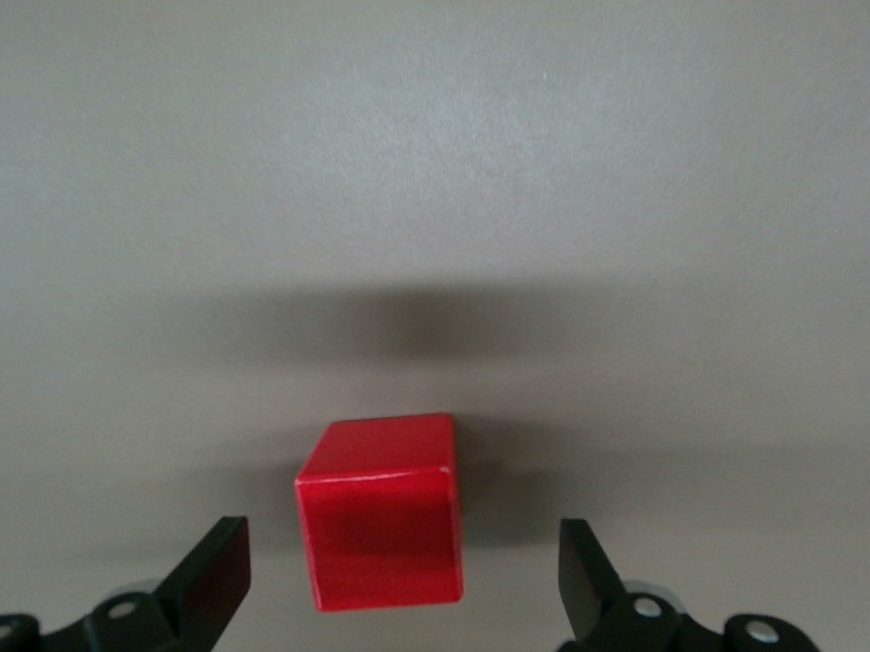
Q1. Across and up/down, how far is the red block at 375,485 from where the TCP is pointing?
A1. 0.9 centimeters left and 1.4 centimeters up.

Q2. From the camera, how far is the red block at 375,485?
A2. 16.4 centimeters or so.

